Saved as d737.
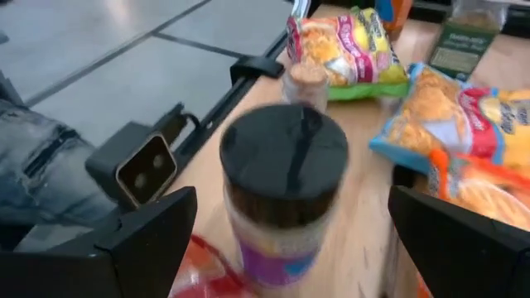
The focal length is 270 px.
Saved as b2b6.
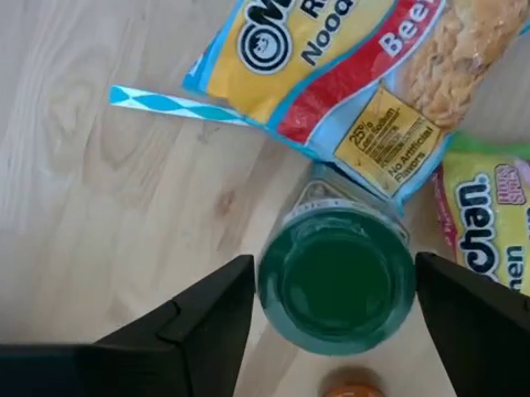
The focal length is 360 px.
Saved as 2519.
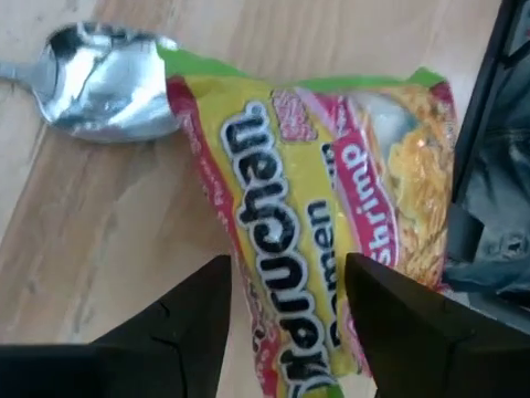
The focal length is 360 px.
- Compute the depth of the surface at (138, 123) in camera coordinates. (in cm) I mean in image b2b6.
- 20.3 centimeters
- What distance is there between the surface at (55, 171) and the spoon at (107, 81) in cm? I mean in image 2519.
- 3.6 centimeters
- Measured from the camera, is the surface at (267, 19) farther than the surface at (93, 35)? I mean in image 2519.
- yes
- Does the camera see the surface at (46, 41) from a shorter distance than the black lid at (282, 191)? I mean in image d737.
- no
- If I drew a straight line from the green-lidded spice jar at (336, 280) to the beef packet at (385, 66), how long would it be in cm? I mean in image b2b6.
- 9.4 centimeters
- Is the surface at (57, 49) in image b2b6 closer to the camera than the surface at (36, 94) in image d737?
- yes
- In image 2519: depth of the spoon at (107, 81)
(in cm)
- 11.4 centimeters
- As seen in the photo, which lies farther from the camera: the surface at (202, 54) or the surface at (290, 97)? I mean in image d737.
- the surface at (202, 54)
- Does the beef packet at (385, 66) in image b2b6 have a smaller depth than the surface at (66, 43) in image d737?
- yes
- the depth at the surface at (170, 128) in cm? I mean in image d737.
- 20.7 centimeters
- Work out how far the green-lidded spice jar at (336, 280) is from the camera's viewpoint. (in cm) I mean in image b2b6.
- 8.7 centimeters
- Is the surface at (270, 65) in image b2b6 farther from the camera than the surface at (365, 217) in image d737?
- no
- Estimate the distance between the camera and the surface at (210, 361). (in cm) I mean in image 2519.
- 7.7 centimeters
